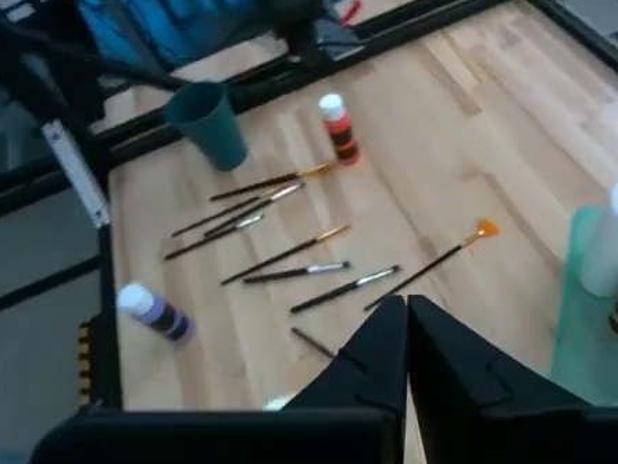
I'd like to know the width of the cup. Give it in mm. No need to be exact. Around 68 mm
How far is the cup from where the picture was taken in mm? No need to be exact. Around 616 mm
